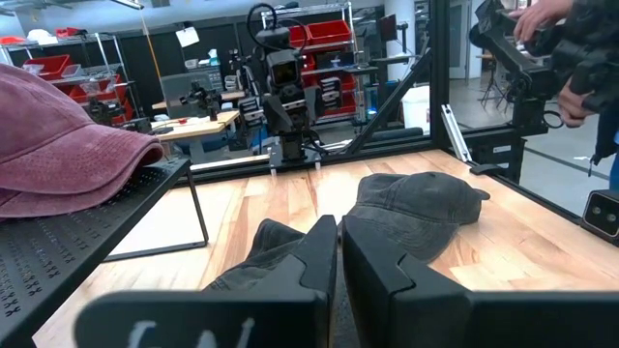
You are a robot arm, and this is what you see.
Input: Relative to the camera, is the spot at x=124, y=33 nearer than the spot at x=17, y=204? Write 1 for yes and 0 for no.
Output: 0
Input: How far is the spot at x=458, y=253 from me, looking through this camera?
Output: Maybe 38.6 cm.
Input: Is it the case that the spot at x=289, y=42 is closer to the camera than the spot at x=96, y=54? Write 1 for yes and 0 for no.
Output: 1
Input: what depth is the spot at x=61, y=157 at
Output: Roughly 30.7 cm.
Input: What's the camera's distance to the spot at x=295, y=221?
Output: Looks like 52.1 cm.
